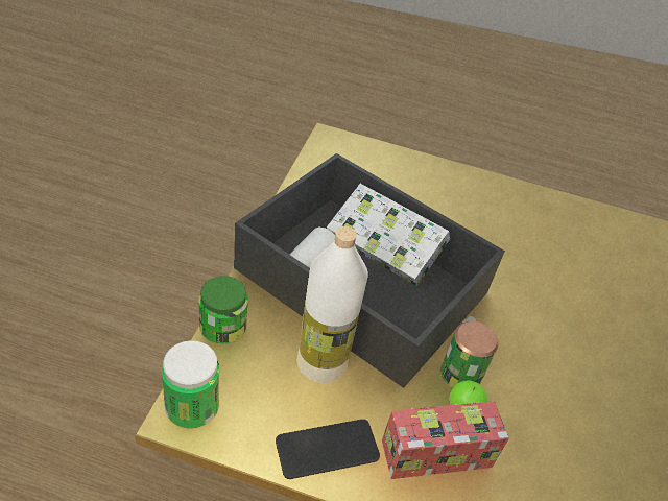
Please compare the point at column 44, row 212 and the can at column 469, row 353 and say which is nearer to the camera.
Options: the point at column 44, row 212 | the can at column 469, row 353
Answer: the can at column 469, row 353
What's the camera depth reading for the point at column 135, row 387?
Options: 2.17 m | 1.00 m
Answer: 2.17 m
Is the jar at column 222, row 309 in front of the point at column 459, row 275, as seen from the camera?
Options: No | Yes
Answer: Yes
